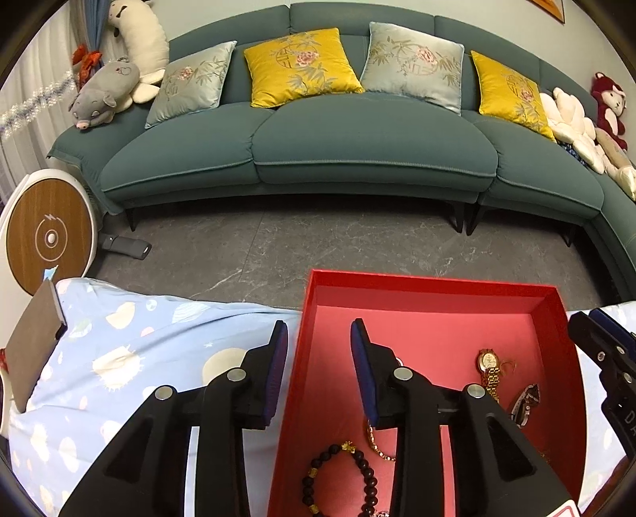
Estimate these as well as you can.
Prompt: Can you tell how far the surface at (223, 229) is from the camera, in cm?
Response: Around 88.2 cm.

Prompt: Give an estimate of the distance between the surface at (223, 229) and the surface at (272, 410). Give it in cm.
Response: Somewhere around 90.2 cm.

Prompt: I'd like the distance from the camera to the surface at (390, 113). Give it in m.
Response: Roughly 0.595 m.

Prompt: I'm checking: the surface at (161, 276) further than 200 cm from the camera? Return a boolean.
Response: false

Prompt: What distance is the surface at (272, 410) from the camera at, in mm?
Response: I'd say 73 mm.

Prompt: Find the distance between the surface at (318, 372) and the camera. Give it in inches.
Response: Maybe 6.9 in.

